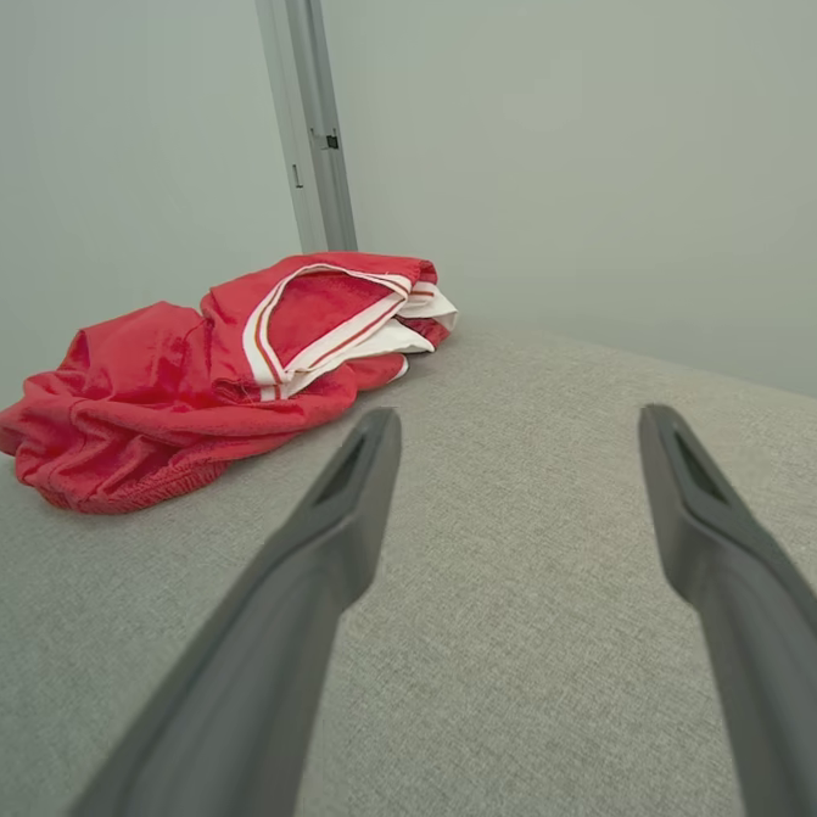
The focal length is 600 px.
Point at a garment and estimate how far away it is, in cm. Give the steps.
Location: (182, 389)
Opposite edges: (10, 454), (448, 301)
Size in the image = sqrt((448 - 10)**2 + (454 - 301)**2) = 464 px
Real size ~ 31.8 cm
Depth = focal length * real size / size in the image = 600 * 31.8 / 464 = 41.1 cm
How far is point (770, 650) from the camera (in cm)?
6.6
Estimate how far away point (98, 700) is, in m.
0.251
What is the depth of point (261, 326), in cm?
42.7
